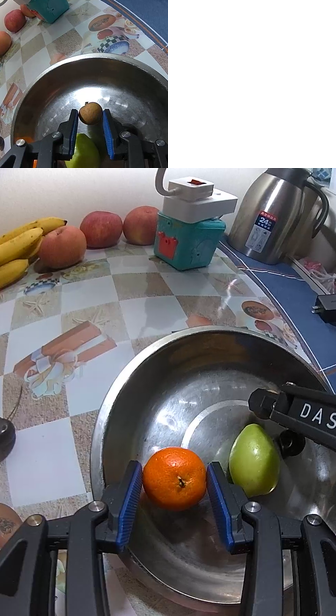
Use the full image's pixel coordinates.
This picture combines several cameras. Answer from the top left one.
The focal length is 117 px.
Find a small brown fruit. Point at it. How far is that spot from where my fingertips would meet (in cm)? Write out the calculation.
Where the fingertips would meet: at (89, 114), depth ≈ 12.9 cm
Small brown fruit: at (90, 113), depth ≈ 11.5 cm
Forward = object depth - fingertip depth = 11.5 - 12.9 = -1.4 cm
Right of the fingertips ≈ 0.1 cm
Down from the fingertips ≈ -0.6 cm
Total distance = √(forward² + right² + down²) = √((-1.4)² + 0.1² + (-0.6)²) = 1.5 cm
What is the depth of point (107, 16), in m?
0.193
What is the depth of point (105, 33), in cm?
18.1
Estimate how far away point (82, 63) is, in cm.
14.3
